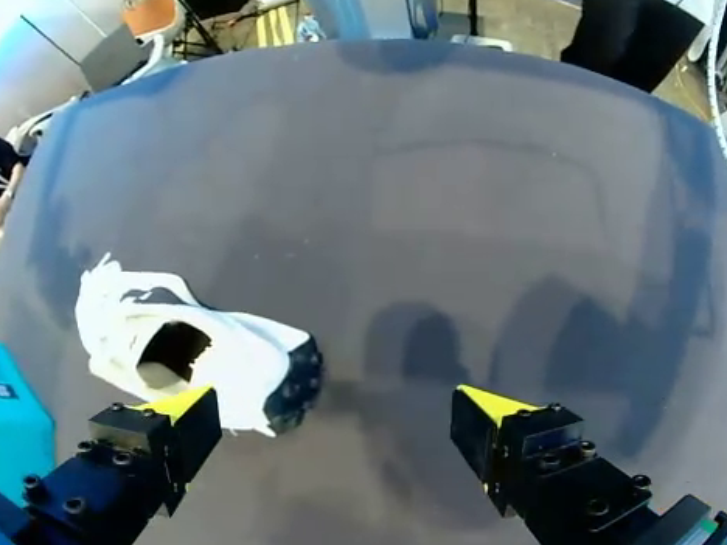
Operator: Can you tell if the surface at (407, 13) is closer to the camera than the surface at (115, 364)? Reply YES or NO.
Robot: NO
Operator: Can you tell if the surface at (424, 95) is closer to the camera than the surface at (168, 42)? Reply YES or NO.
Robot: YES
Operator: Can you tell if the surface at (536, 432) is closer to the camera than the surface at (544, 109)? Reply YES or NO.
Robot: YES
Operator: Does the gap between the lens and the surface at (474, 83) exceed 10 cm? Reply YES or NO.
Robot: YES
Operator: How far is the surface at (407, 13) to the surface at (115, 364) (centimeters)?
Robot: 81.8 cm
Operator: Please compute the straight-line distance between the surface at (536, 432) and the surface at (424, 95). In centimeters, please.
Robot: 32.3 cm
